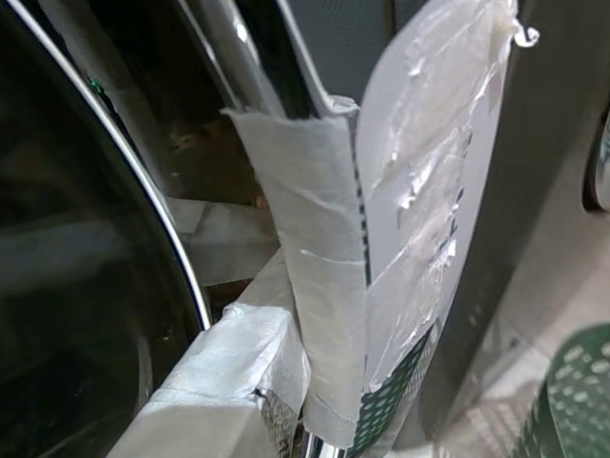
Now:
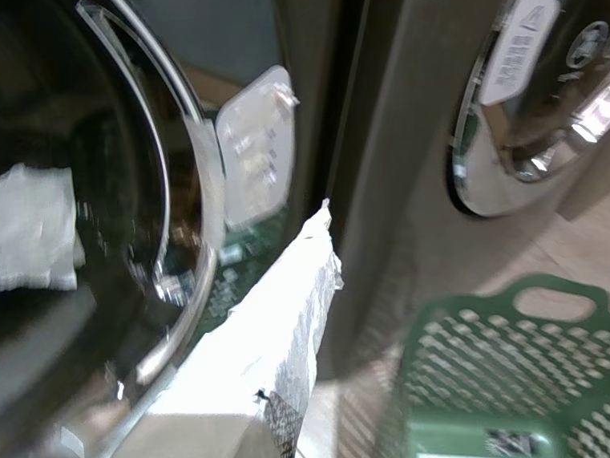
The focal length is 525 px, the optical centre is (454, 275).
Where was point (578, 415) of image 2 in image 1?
out of view
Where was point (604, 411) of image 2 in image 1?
out of view
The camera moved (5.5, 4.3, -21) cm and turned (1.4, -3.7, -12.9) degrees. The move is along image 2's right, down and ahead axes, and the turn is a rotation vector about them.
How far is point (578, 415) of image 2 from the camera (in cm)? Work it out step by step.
In image 1: out of view, so can't triangulate
Estimated depth ≈ 77.9 cm
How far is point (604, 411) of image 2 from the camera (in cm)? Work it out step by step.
In image 1: out of view, so can't triangulate
Estimated depth ≈ 73.1 cm
